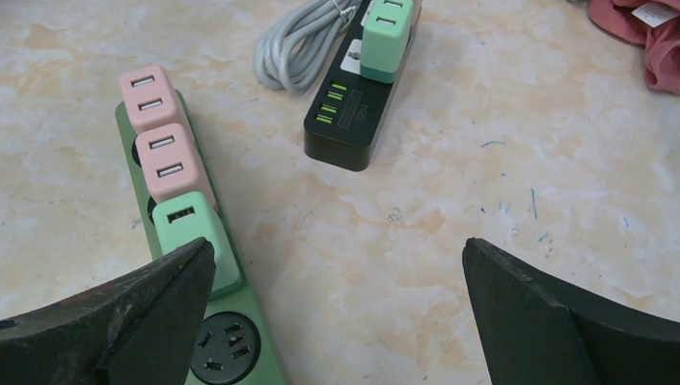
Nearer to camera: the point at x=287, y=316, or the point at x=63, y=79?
The point at x=287, y=316 and the point at x=63, y=79 differ in depth, and the closer of them is the point at x=287, y=316.
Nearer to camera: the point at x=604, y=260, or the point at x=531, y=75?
The point at x=604, y=260 and the point at x=531, y=75 differ in depth, and the closer of them is the point at x=604, y=260.
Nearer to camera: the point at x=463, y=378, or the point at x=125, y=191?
The point at x=463, y=378 and the point at x=125, y=191 differ in depth, and the closer of them is the point at x=463, y=378.
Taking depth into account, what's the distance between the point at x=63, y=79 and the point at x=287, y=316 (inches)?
A string stretched from the point at x=63, y=79 to the point at x=287, y=316 would measure 10.2 inches.
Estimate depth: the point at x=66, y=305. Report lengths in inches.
The scene depth at the point at x=66, y=305 is 3.5 inches.
